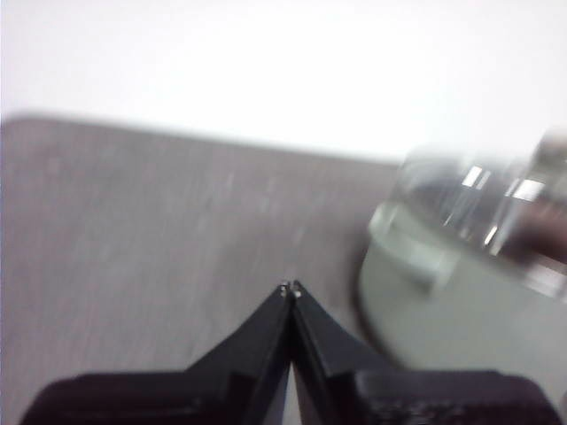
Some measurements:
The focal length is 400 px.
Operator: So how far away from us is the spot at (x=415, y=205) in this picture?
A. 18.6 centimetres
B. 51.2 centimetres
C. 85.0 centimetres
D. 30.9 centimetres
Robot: D
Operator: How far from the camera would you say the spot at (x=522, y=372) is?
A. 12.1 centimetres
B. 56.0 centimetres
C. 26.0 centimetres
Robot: C
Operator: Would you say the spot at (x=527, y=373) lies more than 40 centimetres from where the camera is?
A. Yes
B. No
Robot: B
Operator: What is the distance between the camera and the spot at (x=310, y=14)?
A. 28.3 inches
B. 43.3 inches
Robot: A
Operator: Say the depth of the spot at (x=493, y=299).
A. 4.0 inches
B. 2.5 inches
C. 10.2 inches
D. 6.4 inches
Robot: C
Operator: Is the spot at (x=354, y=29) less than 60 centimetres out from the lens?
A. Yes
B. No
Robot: B
